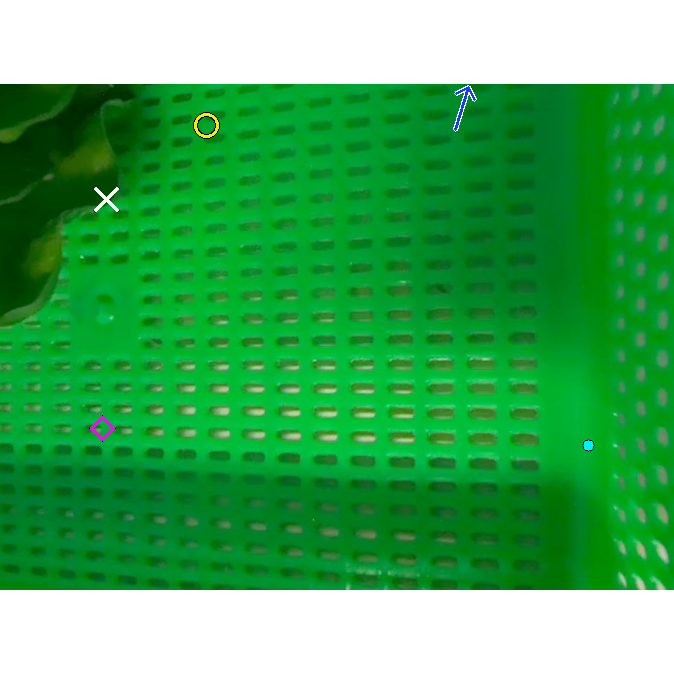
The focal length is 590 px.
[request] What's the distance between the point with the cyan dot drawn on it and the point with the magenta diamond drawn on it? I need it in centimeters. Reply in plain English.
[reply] Somewhere around 15.9 cm.
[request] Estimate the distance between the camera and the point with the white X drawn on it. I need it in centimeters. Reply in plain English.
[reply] Estimated at 18.8 cm.
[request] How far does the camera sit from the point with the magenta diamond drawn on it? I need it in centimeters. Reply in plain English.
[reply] The point with the magenta diamond drawn on it sits about 21.3 cm away.
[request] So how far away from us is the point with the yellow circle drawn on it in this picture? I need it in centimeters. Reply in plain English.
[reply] It's roughly 19.6 cm from the lens.
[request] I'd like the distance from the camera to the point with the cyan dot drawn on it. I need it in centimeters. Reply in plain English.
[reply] Close to 15.7 cm.
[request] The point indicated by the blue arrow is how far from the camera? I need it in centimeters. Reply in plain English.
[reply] Around 16.6 cm.
